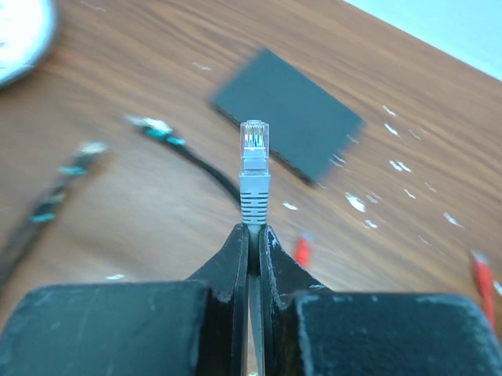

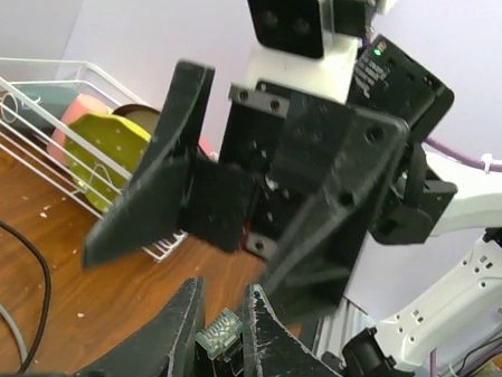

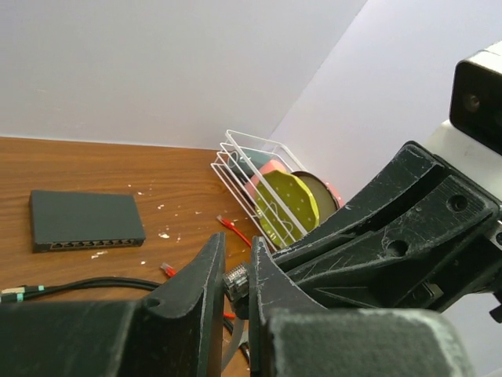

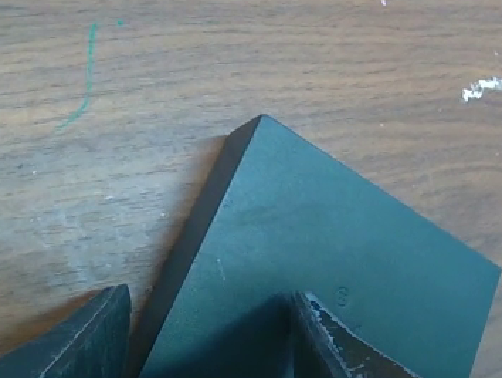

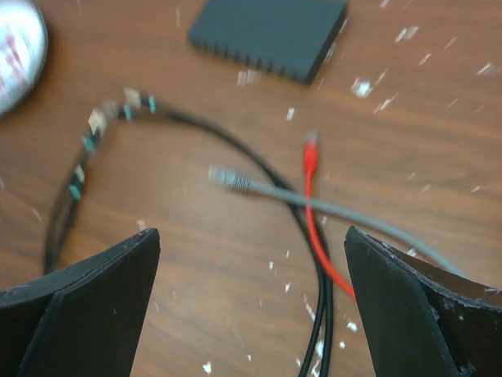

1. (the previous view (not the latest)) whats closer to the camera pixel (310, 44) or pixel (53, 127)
Pixel (53, 127).
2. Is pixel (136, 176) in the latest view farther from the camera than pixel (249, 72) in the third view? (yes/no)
No.
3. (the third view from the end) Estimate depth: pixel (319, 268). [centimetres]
14.6 cm.
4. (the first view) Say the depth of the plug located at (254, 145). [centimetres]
12.5 cm.
